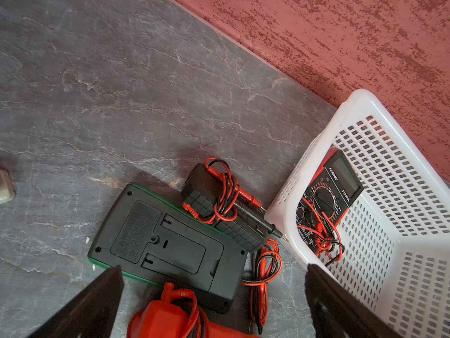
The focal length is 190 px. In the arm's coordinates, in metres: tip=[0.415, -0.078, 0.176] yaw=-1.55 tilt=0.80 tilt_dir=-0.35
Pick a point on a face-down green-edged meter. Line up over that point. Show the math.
Face-down green-edged meter: at (170, 242)
Going straight down, the gripper lands at: (171, 246)
Error right in the image ~ -0.002 m
Error up in the image ~ 0.003 m
Image right, in the arm's axes = (cos(yaw), sin(yaw)) = (cos(-1.55), sin(-1.55)) = (0.021, -1.000)
Image up, in the arm's axes = (-sin(yaw), cos(yaw)) = (1.000, 0.021)
Move = error right * image right + error up * image up = -0.002 * (0.021, -1.000) + 0.003 * (1.000, 0.021) = (0.003, 0.002) m
Goal = tip + move = (0.415, -0.078) + (0.003, 0.002) = (0.418, -0.076) m
Length of the move = sqrt(0.003**2 + 0.002**2) = 0.004 m
Lined up before the move (within 0.02 m)? 0.004 < 0.02, so yes
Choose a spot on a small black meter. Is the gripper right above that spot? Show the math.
Small black meter: at (196, 182)
Going straight down, the gripper lands at: (171, 246)
Error right in the image ~ 0.020 m
Error up in the image ~ 0.065 m
Image right, in the arm's axes = (cos(yaw), sin(yaw)) = (cos(-1.55), sin(-1.55)) = (0.021, -1.000)
Image up, in the arm's axes = (-sin(yaw), cos(yaw)) = (1.000, 0.021)
Move = error right * image right + error up * image up = 0.020 * (0.021, -1.000) + 0.065 * (1.000, 0.021) = (0.065, -0.019) m
Goal = tip + move = (0.415, -0.078) + (0.065, -0.019) = (0.480, -0.097) m
Length of the move = sqrt(0.065**2 + (-0.019)**2) = 0.068 m
Lined up (within 0.02 m)? 0.068 >= 0.02, so no
